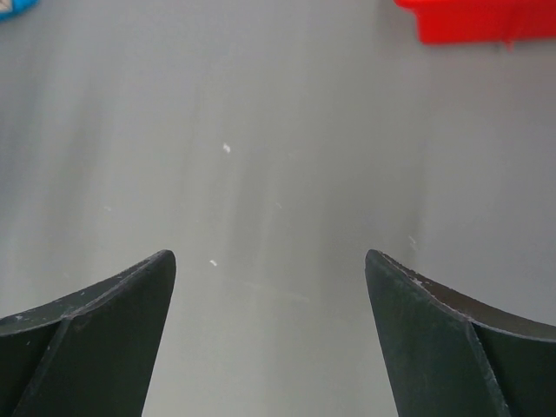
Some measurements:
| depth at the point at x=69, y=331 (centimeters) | 7.2 |
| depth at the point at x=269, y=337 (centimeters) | 27.8 |
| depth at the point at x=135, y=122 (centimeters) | 36.9 |
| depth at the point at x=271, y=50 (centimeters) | 31.4 |
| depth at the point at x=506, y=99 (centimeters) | 23.5 |
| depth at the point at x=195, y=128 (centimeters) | 33.6 |
